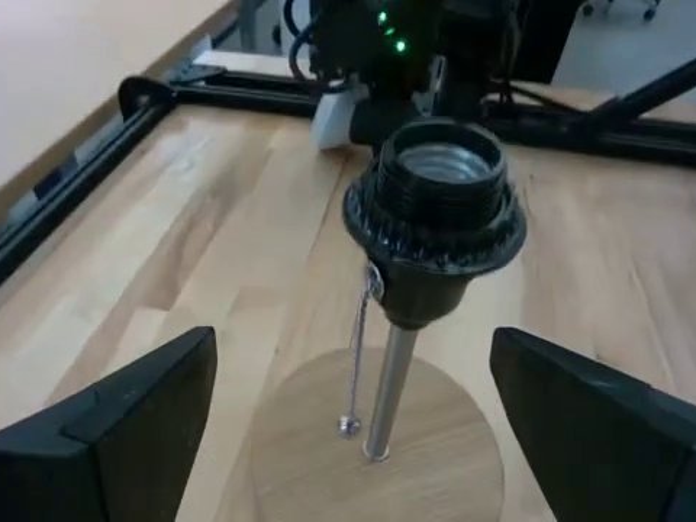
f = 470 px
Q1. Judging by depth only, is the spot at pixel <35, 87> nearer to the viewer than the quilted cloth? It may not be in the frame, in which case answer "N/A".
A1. N/A

Q2. the spot at pixel <373, 81> or the spot at pixel <205, 184> nearer to camera
A2. the spot at pixel <373, 81>

Q3. distance from camera to the spot at pixel <210, 293> (cm)?
A3. 38.0cm

